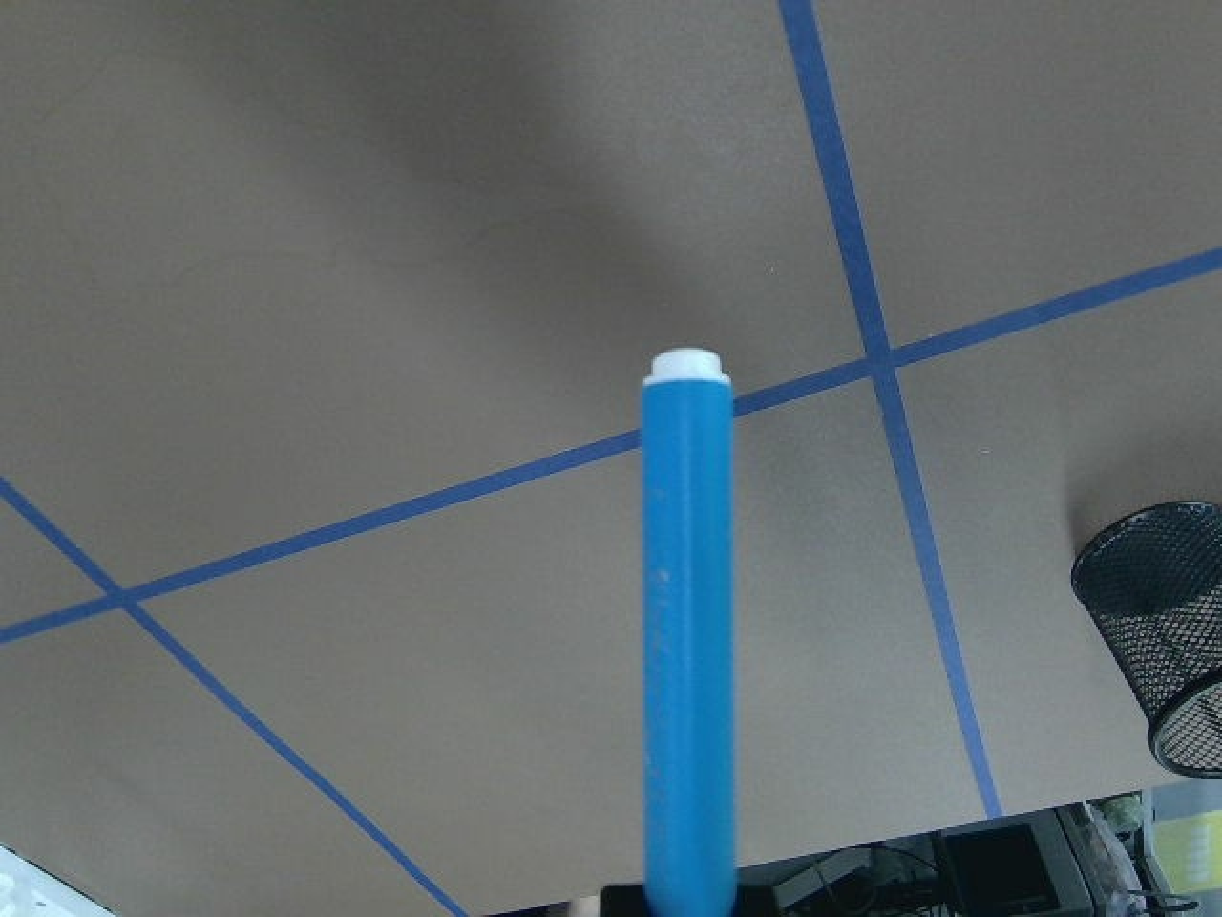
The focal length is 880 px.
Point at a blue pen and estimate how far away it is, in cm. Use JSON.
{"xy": [684, 396], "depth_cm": 12.7}
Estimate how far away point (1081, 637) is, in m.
0.49
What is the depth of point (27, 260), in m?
0.34
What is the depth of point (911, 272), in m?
0.35
